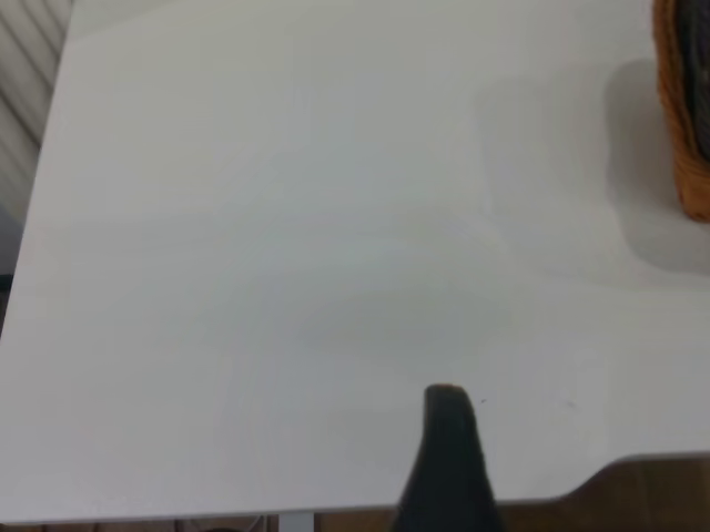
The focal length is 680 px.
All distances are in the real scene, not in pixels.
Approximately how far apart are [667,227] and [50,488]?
48.9cm

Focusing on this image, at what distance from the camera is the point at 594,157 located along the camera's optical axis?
56.3cm

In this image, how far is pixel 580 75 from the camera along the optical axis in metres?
0.603

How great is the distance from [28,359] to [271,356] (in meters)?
0.184

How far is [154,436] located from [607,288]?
1.135 feet

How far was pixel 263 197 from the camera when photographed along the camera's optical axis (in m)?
0.569

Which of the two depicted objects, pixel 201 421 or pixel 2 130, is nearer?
pixel 201 421

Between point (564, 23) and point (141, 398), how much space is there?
19.36 inches

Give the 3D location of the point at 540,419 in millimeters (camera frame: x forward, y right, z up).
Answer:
(469, 122, -100)

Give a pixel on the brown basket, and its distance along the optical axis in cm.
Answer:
(690, 122), 47.2 cm

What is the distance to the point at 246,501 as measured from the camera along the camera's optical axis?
1.503 ft

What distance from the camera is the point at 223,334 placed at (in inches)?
20.26

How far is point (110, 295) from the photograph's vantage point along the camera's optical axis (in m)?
0.537

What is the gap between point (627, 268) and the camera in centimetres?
51.6

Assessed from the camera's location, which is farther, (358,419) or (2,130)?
(2,130)

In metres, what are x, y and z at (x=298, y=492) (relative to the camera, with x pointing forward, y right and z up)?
(0.458, -0.043, -0.147)

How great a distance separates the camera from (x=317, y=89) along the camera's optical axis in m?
0.618
